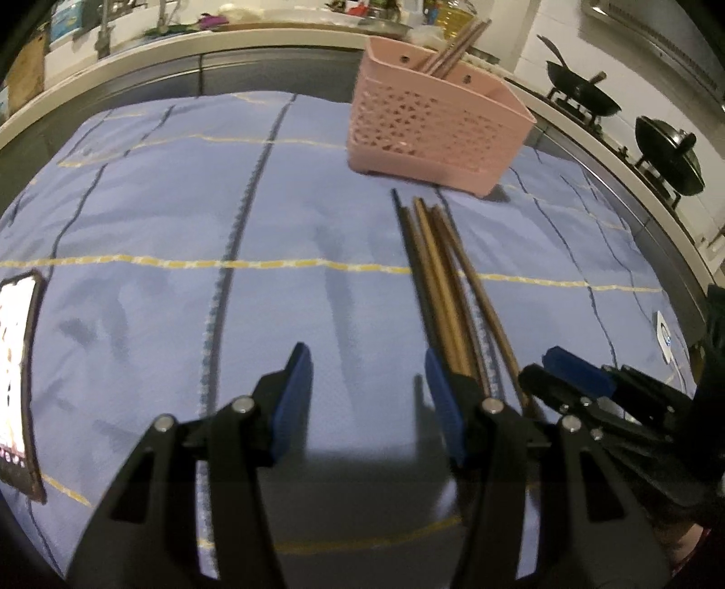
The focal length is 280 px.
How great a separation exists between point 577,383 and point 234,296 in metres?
0.219

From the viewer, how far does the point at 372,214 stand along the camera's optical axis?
0.206m

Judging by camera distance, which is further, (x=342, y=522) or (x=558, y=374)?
(x=558, y=374)

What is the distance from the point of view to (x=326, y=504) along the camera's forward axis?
9.7 cm

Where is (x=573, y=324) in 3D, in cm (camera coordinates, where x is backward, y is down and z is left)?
(-19.9, 3.4, -18.4)

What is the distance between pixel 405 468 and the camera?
0.114 m

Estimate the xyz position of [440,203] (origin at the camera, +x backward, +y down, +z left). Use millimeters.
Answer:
(-238, -75, -65)

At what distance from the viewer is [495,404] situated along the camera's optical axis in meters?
0.073

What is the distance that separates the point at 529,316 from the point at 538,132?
69.0 centimetres

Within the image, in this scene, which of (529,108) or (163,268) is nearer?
(163,268)

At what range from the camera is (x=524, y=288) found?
0.207 metres

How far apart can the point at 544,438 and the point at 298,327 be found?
0.122 metres

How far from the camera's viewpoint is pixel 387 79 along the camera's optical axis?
16.6cm

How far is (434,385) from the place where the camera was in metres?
0.101

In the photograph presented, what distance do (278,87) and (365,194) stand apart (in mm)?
497

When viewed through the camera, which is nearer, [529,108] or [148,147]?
[148,147]

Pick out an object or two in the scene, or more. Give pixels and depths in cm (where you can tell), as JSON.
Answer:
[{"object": "loose chopsticks", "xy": [434, 271], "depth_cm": 18.5}, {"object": "wok", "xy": [584, 94]}, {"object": "lit phone", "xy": [16, 385]}]

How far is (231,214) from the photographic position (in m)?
0.172
